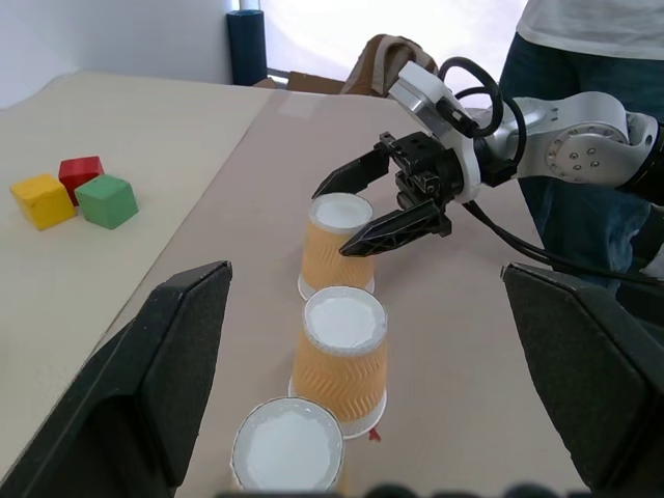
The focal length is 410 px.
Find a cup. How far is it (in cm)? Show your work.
Pixel: (339, 367)
Opposite edges: (296, 352), (386, 370)
Size in the image = sqrt((386 - 296)^2 + (370 - 352)^2) = 92 px
Actual size: about 5.8 cm
Depth = focal length * actual size / size in the image = 410 * 5.8 / 92 = 25.8 cm
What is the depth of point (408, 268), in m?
0.402
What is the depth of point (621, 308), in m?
0.072
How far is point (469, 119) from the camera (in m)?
0.296
